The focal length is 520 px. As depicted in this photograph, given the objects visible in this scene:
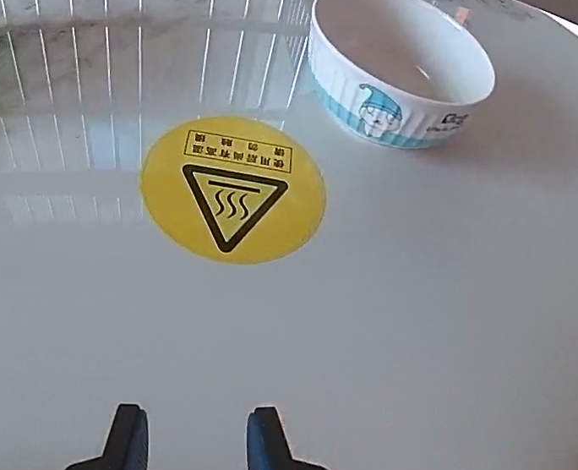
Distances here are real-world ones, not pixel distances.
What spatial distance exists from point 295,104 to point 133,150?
0.354ft

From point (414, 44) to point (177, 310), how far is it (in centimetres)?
23.7

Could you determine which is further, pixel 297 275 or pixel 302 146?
pixel 302 146

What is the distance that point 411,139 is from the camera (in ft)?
0.933

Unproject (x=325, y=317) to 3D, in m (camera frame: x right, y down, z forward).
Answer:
(0.018, 0.039, 0.243)

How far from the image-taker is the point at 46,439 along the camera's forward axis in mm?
181

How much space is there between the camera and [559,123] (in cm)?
39.5

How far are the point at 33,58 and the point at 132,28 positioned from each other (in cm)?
7.3

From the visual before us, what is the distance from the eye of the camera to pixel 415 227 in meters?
0.288

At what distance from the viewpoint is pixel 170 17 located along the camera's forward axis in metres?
0.348

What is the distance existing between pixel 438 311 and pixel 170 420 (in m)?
0.145

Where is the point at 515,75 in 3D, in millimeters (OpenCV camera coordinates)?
(206, -142, 417)

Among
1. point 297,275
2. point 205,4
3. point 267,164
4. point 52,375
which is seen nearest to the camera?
point 52,375

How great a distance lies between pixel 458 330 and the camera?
0.258 metres

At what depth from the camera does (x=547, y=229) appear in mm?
318

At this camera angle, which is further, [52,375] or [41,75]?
[41,75]

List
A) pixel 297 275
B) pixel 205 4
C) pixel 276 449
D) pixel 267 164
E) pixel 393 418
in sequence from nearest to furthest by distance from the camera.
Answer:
pixel 276 449 < pixel 393 418 < pixel 297 275 < pixel 267 164 < pixel 205 4

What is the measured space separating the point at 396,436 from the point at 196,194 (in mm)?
155

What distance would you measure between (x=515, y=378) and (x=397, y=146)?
0.472 ft

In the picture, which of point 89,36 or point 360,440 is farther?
point 89,36

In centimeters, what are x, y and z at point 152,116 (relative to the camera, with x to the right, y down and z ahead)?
(-7.8, -7.0, 28.9)

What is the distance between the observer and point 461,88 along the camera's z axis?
1.022 feet

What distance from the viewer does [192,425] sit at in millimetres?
201
